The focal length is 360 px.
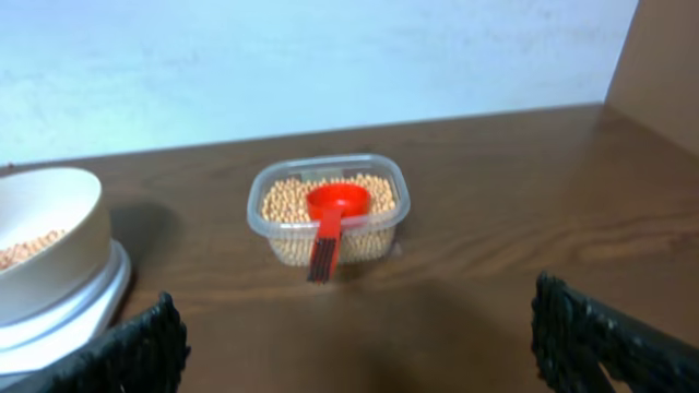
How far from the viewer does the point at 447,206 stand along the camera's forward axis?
44.1 cm

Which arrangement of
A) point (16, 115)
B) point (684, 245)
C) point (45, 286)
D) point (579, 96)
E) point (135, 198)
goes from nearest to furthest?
point (45, 286) → point (684, 245) → point (135, 198) → point (16, 115) → point (579, 96)

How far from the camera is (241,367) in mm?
293

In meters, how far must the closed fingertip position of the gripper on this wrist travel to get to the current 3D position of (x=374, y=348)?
0.23

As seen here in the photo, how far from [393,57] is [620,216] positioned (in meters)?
0.38

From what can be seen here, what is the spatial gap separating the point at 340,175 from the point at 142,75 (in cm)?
36.3

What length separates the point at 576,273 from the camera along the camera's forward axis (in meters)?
0.35

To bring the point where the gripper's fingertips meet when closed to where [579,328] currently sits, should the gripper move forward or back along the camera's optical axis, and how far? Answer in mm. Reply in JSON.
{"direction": "back", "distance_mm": 21}

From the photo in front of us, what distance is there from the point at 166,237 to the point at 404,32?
1.453ft

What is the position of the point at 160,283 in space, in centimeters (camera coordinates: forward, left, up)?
(36.9, 19.5, -9.3)

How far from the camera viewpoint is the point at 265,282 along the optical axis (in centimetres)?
36.3

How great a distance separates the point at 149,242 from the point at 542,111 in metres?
0.66

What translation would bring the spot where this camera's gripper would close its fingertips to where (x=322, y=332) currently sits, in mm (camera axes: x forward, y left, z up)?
(220, 21, -87)

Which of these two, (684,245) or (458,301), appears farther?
(684,245)

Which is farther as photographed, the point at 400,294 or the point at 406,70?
the point at 406,70

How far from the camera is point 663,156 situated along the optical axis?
505 mm

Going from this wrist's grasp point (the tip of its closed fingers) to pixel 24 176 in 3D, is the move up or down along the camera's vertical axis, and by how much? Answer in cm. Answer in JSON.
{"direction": "up", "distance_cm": 5.4}

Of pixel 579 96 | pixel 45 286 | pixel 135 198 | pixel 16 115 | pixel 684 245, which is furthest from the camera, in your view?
pixel 579 96

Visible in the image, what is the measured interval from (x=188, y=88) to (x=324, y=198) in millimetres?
329

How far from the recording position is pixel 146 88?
0.55 m

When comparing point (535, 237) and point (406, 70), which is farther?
point (406, 70)

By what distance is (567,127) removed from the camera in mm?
586

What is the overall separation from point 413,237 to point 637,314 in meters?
0.21

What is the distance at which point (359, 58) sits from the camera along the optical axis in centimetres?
55.4

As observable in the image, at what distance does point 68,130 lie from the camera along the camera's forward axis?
0.57 m

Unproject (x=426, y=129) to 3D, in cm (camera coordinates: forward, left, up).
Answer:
(60.4, -13.7, 11.2)

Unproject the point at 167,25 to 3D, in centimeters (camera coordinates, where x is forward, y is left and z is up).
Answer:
(49.7, 25.3, 24.0)
